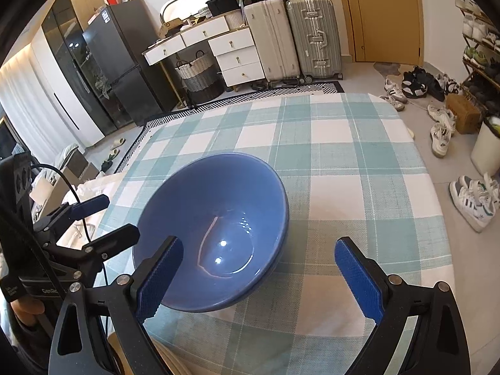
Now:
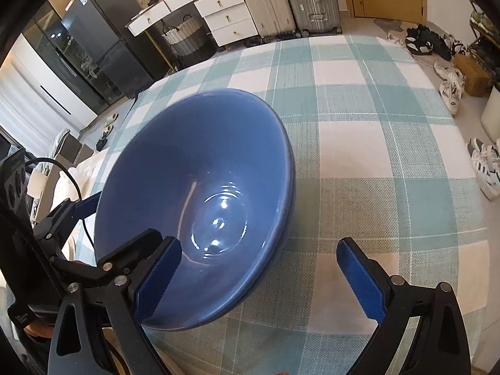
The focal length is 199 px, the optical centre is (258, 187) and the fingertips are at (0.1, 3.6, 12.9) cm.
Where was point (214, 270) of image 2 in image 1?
[225, 282]
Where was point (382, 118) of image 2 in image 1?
[362, 172]
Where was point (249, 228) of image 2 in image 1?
[255, 254]
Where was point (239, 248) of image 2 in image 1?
[246, 268]
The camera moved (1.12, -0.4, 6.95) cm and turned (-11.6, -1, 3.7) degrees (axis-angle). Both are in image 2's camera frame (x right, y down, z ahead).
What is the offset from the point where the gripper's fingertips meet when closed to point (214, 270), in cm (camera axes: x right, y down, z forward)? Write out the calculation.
Same point in image 1: (225, 282)
Lens distortion: too large to triangulate
Depth ≈ 15.8 cm
Right of the camera ≈ -3.9 cm
Down from the camera ≈ 7.2 cm
Offset = (right, down, depth) - fingertips = (-3.9, 7.2, 15.8) - (0.1, 3.6, 12.9) = (-4.0, 3.6, 2.9) cm
Between the fingers? no
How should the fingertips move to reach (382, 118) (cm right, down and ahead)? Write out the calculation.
Same point in image 1: (362, 172)
Lens distortion: too large to triangulate
Depth ≈ 21.2 cm
Right of the camera ≈ 16.2 cm
Down from the camera ≈ -9.1 cm
Offset = (right, down, depth) - fingertips = (16.2, -9.1, 21.2) - (0.1, 3.6, 12.9) = (16.1, -12.7, 8.3) cm
Between the fingers? no
